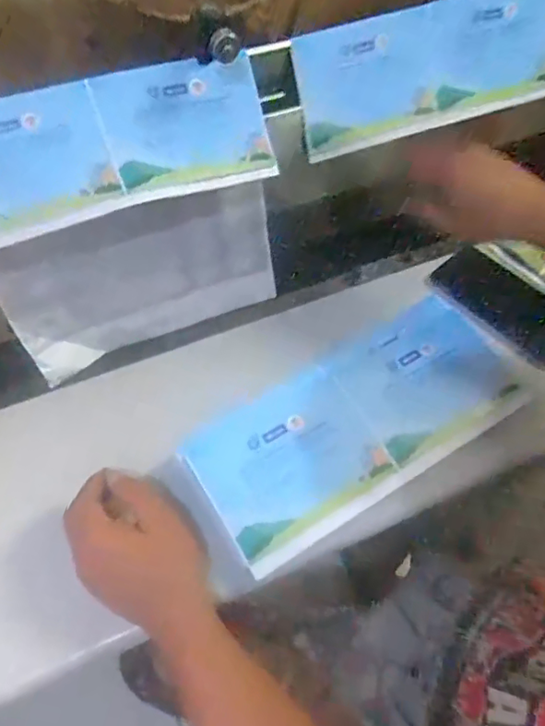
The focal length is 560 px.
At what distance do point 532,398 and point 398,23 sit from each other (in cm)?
38.7

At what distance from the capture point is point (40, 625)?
0.418 m

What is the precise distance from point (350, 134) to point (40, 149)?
30.5 cm

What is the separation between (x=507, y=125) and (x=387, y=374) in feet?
1.186

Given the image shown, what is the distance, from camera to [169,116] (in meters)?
0.510

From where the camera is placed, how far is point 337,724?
1.533 feet

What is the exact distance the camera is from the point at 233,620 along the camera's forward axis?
0.541 meters

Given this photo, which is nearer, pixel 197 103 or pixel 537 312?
pixel 197 103

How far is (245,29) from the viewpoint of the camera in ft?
3.086

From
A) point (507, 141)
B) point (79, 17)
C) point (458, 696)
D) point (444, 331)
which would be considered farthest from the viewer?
point (79, 17)

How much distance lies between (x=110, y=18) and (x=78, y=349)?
1.871 ft

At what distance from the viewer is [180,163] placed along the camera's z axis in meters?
0.510

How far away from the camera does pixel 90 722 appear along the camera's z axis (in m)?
0.978

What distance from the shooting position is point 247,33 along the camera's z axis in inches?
37.50

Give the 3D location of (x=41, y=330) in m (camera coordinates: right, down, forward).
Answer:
(-0.241, -0.033, 0.579)

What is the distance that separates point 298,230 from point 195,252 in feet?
0.543

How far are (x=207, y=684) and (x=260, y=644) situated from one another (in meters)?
0.150

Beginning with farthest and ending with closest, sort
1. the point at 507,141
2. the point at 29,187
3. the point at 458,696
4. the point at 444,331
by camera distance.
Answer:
the point at 507,141
the point at 444,331
the point at 29,187
the point at 458,696

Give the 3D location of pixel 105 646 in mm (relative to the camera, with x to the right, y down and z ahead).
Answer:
(-130, 220, 424)

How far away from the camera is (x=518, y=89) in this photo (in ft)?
2.039

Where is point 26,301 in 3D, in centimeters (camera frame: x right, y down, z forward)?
(-24.6, -6.1, 55.6)

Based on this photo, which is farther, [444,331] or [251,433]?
[444,331]

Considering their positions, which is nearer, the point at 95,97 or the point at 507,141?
the point at 95,97
